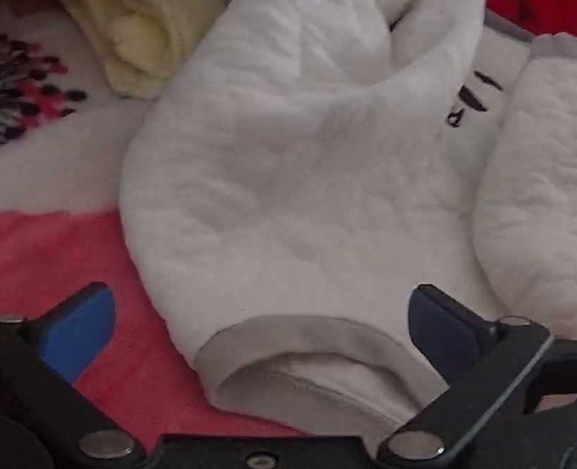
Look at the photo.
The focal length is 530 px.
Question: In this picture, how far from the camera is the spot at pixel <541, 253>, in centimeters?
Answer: 19.9 centimetres.

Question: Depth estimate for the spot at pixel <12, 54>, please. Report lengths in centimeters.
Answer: 23.5 centimetres.

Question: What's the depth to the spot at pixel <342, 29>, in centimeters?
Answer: 19.1 centimetres.

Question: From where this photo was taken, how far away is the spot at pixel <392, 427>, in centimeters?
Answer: 17.7 centimetres.

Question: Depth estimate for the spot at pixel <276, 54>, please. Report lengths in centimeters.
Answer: 18.3 centimetres.

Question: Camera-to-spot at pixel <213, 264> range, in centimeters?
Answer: 18.6 centimetres.

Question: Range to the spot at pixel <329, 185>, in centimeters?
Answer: 20.6 centimetres.

